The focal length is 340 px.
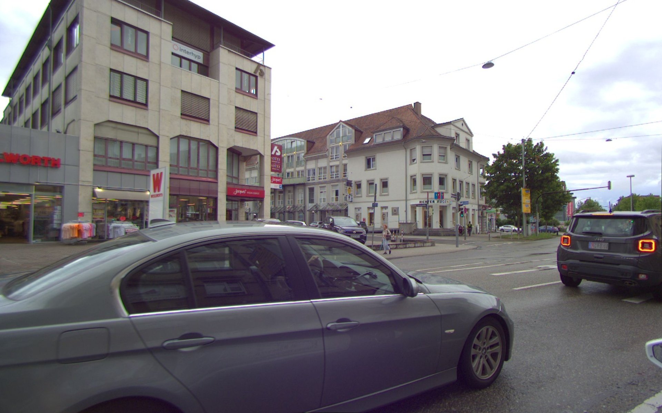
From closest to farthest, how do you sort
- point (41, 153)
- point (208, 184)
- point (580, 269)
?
point (580, 269) → point (41, 153) → point (208, 184)

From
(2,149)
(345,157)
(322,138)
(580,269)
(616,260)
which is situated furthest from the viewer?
(322,138)

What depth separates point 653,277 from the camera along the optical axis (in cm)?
610

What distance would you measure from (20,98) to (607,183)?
6123 cm

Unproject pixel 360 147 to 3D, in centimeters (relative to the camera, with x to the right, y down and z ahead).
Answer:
(362, -810, 4605)

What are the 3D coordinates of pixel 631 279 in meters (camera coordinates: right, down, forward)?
(5.49, 1.25, 6.26)

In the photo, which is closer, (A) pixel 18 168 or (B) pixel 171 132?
(A) pixel 18 168

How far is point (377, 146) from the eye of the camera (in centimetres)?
4471

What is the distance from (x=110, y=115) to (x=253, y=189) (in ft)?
35.5

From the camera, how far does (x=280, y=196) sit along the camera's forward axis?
194 ft

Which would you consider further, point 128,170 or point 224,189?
point 224,189

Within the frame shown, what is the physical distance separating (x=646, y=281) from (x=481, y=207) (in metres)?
49.9

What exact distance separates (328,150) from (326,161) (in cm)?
163

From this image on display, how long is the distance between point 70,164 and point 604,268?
23.2 metres

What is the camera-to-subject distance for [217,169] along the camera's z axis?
2537cm

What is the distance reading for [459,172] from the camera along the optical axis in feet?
151

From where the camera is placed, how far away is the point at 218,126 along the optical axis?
1004 inches

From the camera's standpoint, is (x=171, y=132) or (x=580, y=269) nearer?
(x=580, y=269)

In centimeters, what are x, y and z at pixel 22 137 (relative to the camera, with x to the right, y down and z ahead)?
(-1568, -345, 1714)

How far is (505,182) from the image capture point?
38.4 metres

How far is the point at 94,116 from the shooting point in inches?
768

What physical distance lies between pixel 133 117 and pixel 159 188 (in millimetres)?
10527

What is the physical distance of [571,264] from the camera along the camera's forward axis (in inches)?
275
